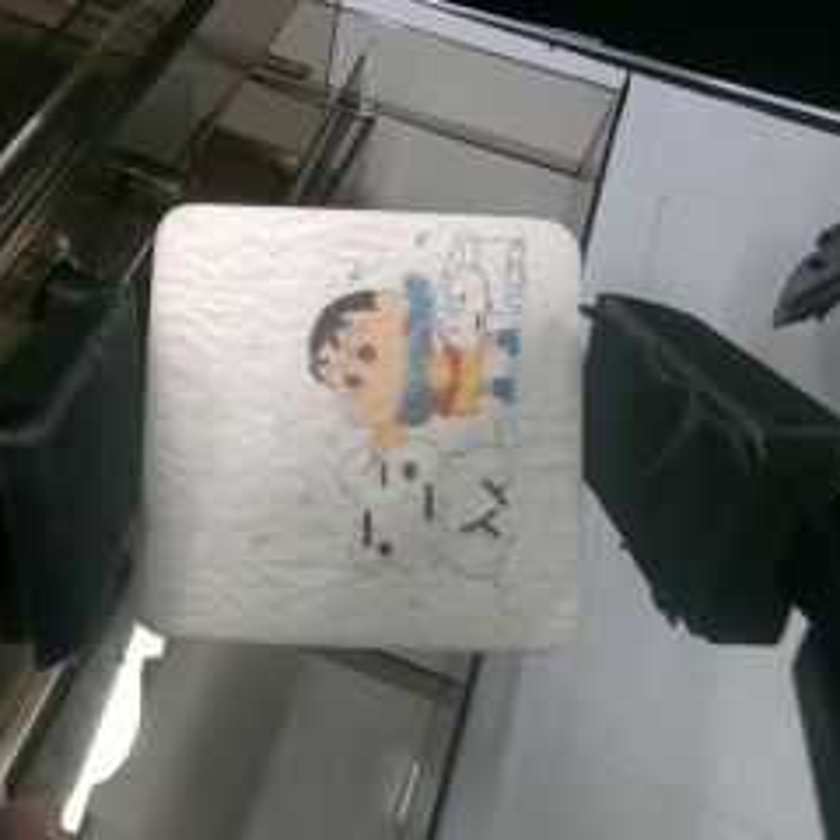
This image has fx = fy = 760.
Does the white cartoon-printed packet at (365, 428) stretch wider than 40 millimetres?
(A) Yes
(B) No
(A)

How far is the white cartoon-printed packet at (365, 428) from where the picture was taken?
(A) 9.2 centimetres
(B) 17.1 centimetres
(A)

